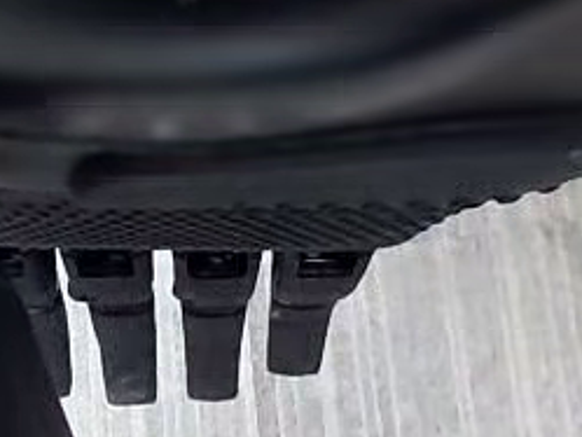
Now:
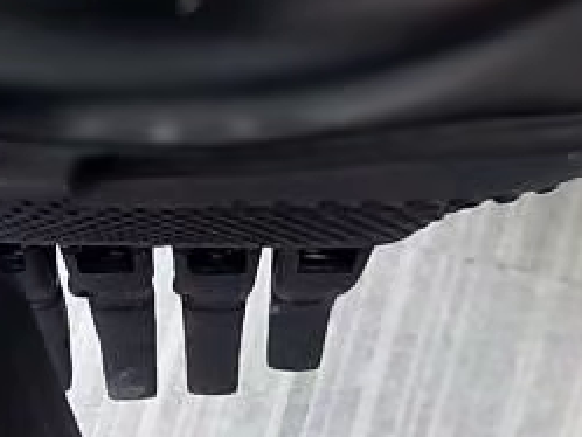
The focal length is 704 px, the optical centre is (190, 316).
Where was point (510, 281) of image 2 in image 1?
[407, 256]
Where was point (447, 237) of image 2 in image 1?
hidden
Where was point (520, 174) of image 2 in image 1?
on the gripper
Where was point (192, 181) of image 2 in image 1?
on the gripper
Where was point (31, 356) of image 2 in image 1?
on the gripper
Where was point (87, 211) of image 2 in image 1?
on the gripper
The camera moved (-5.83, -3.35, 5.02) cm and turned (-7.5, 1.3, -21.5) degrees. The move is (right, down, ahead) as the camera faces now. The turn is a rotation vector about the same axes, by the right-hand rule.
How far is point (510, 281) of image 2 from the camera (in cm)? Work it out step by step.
Match in image 1: (407, 256)
Lens distortion: small
Corrected for the turn = (407, 256) rotated by (7.5, -1.3, 21.5) degrees = (417, 247)
Parallax in x = 417 - 510 = -93 px
Pixels from centre = 417 - 190 = 227 px
Depth = (focal length * move right - pixels from centre * move ahead) / parallax = (704 * (-5.83) - 227 * 5.02) / (-93) = (-4104.32 - 1139.54) / (-93) = -5243.86 / (-93) = 56.4 cm
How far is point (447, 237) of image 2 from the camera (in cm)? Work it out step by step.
Match in image 1: hidden, so can't triangulate
Depth: about 56.8 cm
